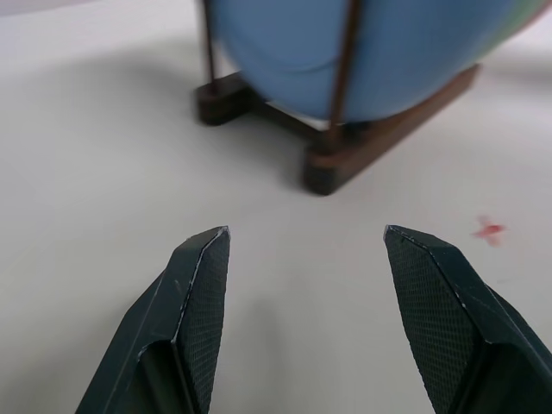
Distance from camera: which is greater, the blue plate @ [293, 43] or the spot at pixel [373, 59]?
the blue plate @ [293, 43]
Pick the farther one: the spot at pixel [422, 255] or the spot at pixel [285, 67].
the spot at pixel [285, 67]
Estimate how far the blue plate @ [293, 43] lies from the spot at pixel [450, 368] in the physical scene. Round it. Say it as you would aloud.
fifteen centimetres
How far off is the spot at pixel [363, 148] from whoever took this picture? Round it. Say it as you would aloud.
nineteen centimetres
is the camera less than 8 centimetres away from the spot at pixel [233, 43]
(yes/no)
no
